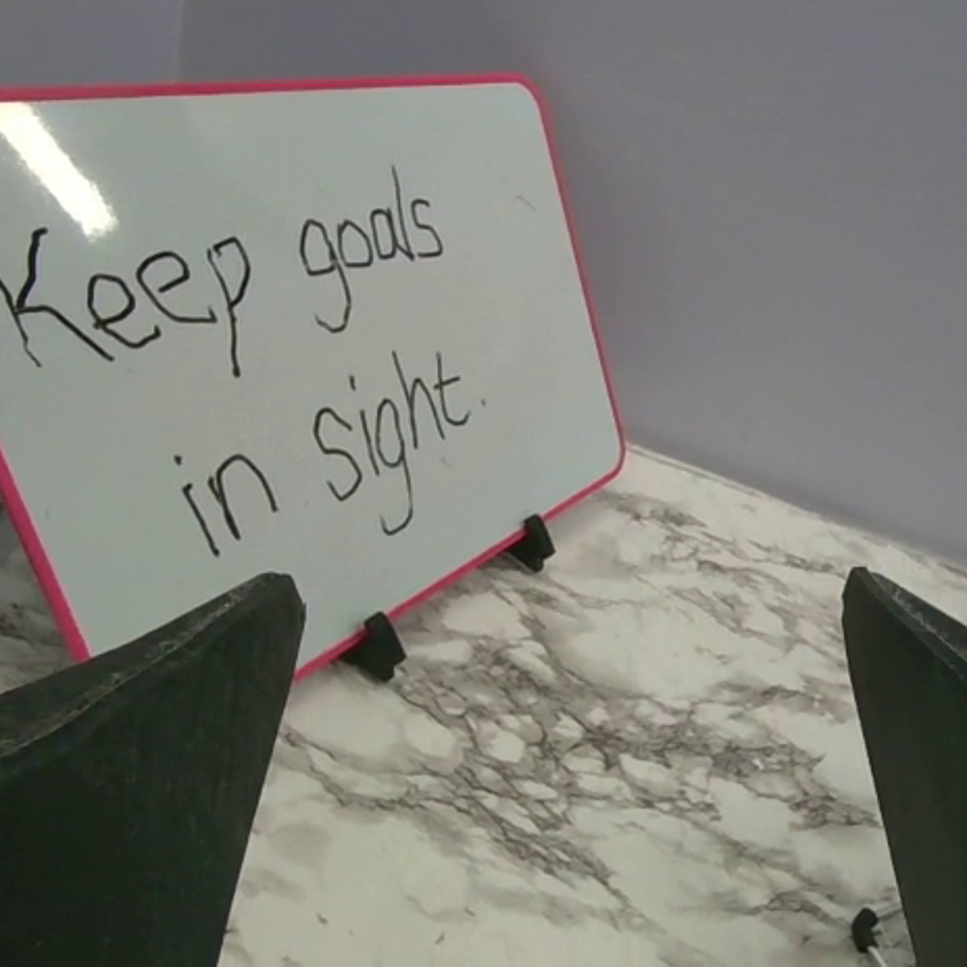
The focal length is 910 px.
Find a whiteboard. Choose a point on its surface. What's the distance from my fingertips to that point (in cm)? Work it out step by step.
Where the fingertips would meet: at (568, 591), depth ≈ 14.9 cm
Whiteboard: at (244, 278), depth ≈ 45.6 cm
Forward = object depth − fingertip depth = 45.6 − 14.9 = 30.7 cm
Right of the fingertips ≈ -17.9 cm
Down from the fingertips ≈ -12.0 cm
Straight-line distance = √(forward² + right² + down²) = √(30.7² + (-17.9)² + (-12.0)²) = 37.5 cm
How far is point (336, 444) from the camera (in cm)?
49.7
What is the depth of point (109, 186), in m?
0.40
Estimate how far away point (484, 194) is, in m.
0.60
